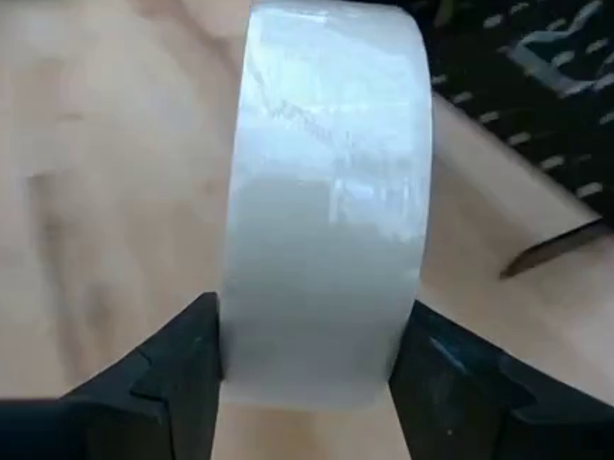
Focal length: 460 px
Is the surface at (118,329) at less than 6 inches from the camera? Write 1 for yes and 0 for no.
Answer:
0
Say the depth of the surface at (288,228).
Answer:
I'd say 3.2 inches.
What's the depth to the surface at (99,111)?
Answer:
That's 13.1 inches.
